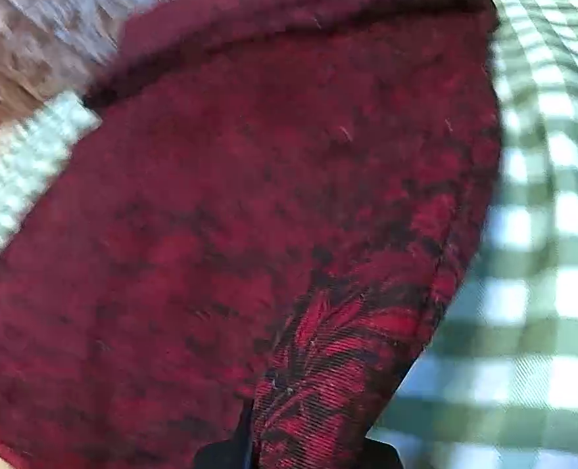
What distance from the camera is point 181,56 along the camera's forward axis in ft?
1.148

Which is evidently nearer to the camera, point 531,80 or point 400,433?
point 400,433

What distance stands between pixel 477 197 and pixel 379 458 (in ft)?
0.303

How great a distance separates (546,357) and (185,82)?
32.7 cm

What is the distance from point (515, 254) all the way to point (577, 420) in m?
0.064

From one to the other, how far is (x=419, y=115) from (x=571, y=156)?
71 mm

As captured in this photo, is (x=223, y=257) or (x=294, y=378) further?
(x=223, y=257)

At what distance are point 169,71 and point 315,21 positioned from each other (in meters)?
0.158

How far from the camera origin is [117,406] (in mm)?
167

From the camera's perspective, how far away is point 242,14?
1.033 ft

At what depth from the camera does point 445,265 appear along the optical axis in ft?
0.358

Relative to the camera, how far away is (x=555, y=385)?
0.346 feet

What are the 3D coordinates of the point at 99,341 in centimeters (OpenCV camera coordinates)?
(-10.0, 5.2, 19.1)

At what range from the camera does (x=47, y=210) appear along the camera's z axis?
309 mm

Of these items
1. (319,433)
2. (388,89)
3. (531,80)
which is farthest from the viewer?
(388,89)

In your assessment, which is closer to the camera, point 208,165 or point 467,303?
point 467,303

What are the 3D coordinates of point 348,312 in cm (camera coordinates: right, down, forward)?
(1.5, 2.0, 10.3)

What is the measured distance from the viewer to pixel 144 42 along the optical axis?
1.214 feet

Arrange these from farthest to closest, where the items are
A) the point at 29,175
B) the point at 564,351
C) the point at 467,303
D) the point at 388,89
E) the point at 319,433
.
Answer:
1. the point at 29,175
2. the point at 388,89
3. the point at 467,303
4. the point at 564,351
5. the point at 319,433

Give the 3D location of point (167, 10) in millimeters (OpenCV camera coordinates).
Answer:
(-135, -260, 397)

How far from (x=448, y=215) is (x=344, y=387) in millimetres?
65

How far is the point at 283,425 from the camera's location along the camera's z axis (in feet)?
0.286

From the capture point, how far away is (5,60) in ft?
2.017
